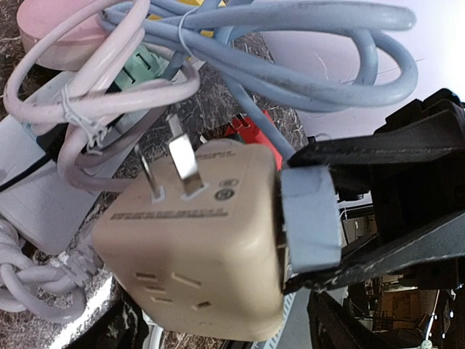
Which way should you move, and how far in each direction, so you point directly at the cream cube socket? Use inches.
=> left: 0.4 in and up: 1.9 in
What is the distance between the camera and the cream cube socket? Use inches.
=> around 2.2 in
